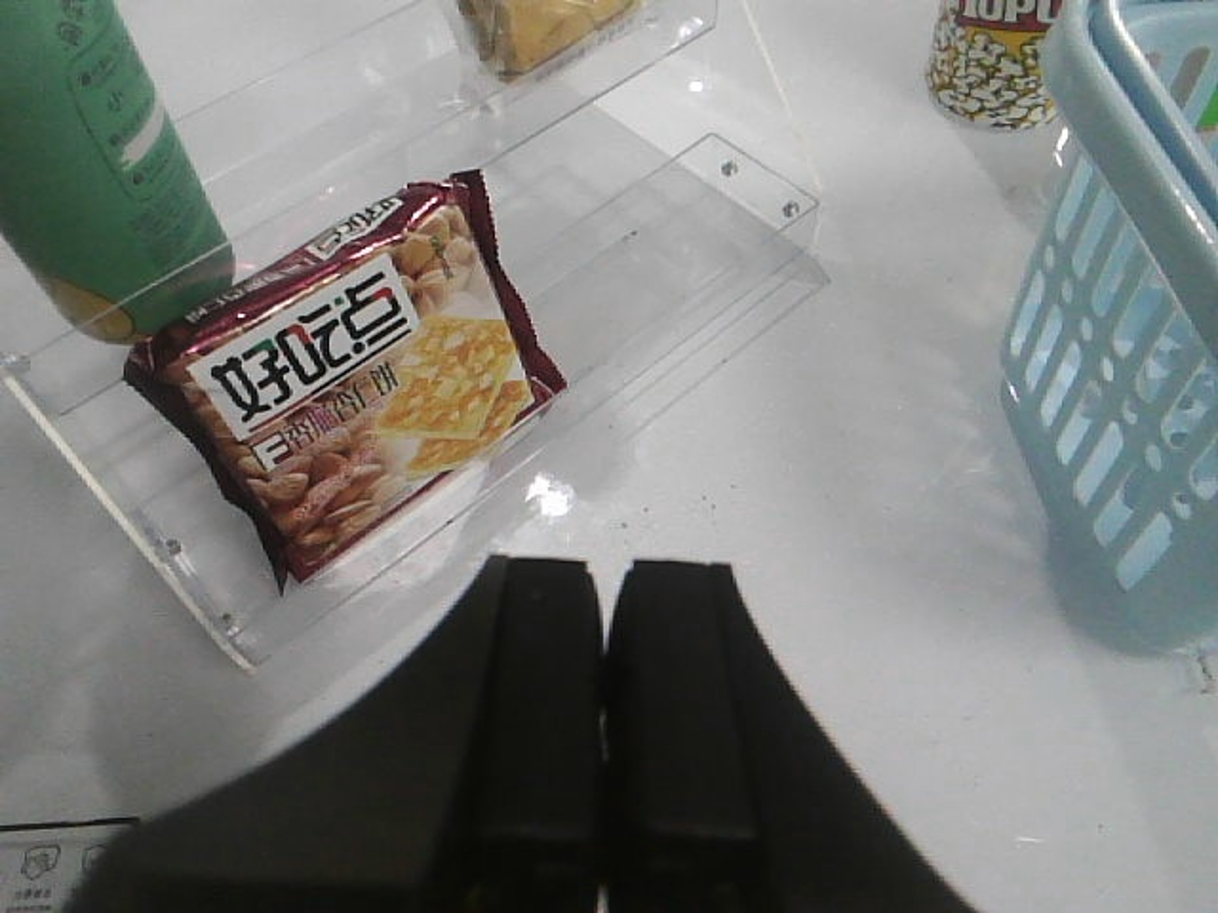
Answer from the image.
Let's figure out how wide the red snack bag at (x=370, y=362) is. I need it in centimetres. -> 13.6
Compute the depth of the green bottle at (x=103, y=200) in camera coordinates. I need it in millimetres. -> 299
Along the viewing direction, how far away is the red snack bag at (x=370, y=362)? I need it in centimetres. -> 35.4
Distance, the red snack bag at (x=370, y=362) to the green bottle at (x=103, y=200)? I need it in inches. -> 4.0
